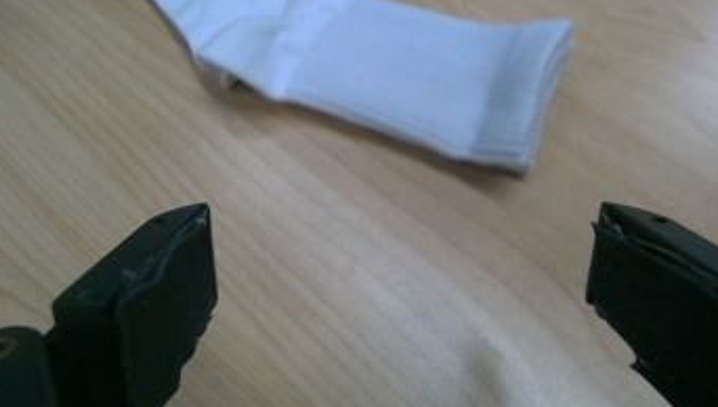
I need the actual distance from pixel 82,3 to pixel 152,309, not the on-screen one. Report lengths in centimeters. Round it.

24 centimeters

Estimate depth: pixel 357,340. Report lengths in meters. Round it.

0.15 meters

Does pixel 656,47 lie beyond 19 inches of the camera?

No

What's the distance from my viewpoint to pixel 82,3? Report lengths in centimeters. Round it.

24 centimeters

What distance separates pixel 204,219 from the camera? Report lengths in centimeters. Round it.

9 centimeters

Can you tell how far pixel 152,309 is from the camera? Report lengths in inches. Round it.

3 inches

